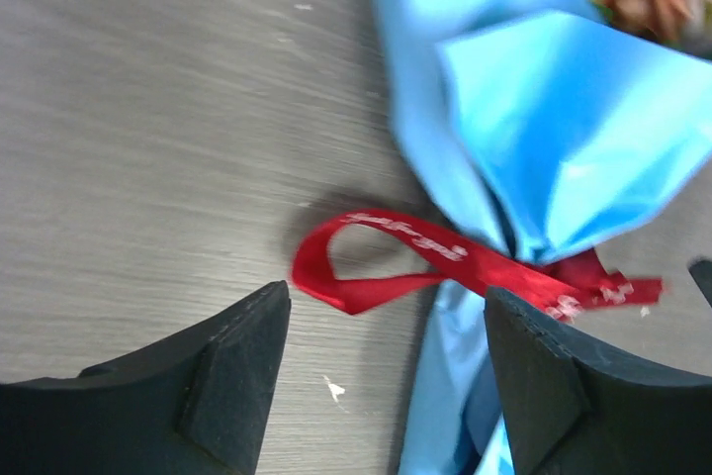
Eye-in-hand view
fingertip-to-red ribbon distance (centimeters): 13.4
